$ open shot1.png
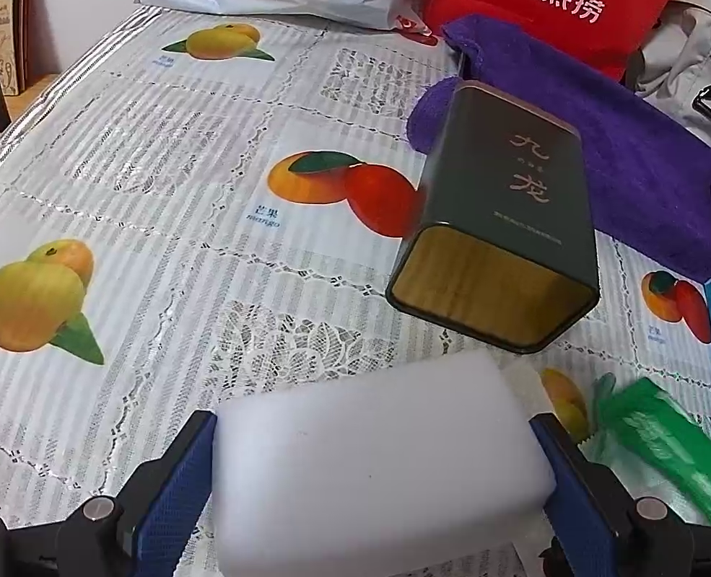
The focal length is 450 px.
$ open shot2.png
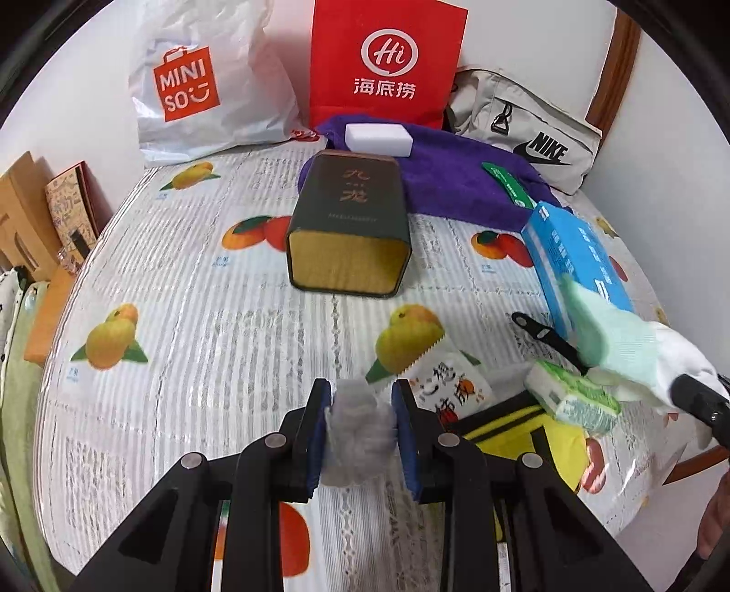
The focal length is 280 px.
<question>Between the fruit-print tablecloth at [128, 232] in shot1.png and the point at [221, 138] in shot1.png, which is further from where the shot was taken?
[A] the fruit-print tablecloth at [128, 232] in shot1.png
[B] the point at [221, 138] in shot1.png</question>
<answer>B</answer>
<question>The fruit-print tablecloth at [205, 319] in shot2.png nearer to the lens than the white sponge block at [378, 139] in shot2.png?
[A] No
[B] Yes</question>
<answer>B</answer>
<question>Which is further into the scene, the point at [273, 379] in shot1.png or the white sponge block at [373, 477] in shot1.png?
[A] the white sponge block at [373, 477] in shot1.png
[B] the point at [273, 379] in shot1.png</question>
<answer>B</answer>
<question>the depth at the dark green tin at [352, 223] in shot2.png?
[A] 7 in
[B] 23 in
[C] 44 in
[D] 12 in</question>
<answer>A</answer>
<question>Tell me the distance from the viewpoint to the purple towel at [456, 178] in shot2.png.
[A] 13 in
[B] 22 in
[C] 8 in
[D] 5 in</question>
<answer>A</answer>
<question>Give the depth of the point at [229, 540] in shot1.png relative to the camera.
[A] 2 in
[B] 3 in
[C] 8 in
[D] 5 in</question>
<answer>B</answer>
